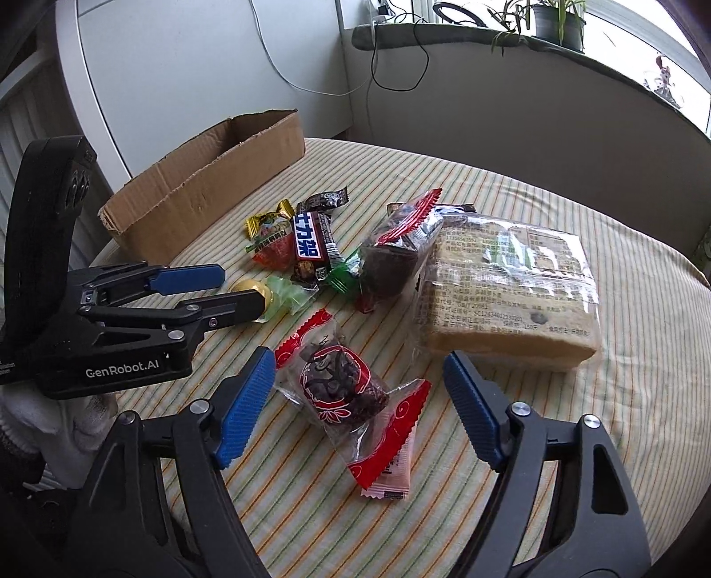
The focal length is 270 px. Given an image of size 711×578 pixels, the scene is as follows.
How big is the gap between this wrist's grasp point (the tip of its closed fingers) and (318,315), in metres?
0.038

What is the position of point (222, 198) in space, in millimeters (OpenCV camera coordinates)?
(-138, -85, 249)

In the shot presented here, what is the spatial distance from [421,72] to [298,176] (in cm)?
48.8

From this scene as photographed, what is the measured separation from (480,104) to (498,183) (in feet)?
1.334

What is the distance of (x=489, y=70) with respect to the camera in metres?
0.414

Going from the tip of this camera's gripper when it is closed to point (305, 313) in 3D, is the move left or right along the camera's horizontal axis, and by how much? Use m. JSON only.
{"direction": "left", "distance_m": 0.034}

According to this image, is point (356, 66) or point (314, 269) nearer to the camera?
point (314, 269)

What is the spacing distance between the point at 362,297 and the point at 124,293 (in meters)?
0.159

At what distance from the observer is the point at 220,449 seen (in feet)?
0.190

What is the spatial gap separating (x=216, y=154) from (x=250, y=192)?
0.168 m

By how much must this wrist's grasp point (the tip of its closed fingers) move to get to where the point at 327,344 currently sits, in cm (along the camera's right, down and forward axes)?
(-1.6, -0.6, 0.2)

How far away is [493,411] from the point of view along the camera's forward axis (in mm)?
71

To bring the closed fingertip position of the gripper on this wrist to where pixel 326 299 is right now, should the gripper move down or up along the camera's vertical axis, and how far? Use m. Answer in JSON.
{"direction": "up", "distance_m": 0.024}

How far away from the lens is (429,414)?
12.5 centimetres

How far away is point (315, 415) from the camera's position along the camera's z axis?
11.1 centimetres

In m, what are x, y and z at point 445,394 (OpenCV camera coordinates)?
(0.047, 0.060, 0.130)

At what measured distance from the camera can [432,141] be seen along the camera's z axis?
0.627m

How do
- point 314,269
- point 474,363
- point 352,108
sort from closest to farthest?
point 474,363
point 314,269
point 352,108

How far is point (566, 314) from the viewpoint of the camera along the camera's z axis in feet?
0.368

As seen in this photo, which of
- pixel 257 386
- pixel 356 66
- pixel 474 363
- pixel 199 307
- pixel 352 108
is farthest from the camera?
pixel 352 108

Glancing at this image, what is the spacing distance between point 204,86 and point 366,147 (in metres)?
0.328

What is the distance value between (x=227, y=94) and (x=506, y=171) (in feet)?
2.110

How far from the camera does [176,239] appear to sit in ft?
0.716

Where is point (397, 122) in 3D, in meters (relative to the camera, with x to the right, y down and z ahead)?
(0.106, -0.425, 0.640)

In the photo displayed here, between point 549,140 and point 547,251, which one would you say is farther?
point 549,140

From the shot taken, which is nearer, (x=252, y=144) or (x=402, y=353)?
(x=402, y=353)

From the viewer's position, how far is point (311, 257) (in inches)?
7.27
